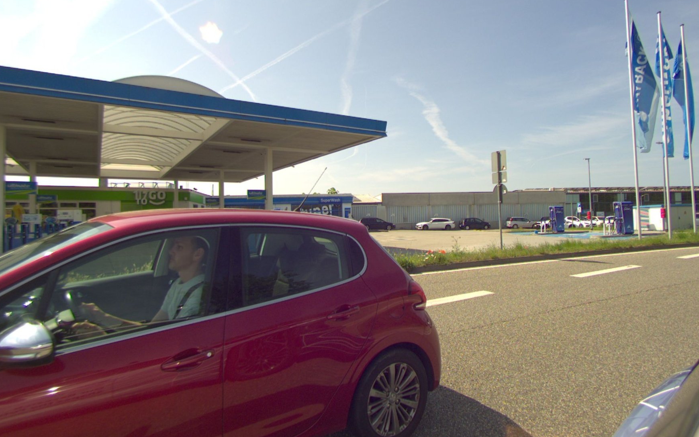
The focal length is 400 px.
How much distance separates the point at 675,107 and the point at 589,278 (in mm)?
15754

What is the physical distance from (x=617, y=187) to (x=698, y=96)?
41.3m

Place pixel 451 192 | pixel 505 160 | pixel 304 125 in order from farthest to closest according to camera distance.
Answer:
pixel 451 192, pixel 304 125, pixel 505 160

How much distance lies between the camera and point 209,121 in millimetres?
16947

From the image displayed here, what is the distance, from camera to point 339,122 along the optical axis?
1646 centimetres

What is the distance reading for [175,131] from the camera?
17.3 m

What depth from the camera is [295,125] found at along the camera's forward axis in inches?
611

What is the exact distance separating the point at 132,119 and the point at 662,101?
920 inches

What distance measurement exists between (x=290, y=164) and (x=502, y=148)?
16084 mm

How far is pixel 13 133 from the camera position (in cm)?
1551

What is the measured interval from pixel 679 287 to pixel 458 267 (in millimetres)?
4100

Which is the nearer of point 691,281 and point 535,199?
point 691,281

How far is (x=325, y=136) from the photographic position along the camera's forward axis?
18.0 metres

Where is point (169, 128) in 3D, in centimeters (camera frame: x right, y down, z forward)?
(-904, -436, 1954)

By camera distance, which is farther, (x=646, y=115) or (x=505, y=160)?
(x=646, y=115)

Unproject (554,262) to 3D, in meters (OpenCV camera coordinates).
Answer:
(5.38, 1.12, 10.77)

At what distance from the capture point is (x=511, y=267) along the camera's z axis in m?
9.96

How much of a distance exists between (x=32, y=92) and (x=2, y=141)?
342 inches

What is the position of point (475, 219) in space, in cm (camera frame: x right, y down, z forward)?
(1542, 8, 4990)

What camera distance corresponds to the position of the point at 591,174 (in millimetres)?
35722

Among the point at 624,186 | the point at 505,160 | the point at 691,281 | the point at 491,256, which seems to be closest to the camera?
the point at 691,281

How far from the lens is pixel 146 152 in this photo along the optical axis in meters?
26.0

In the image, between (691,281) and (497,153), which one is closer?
(691,281)
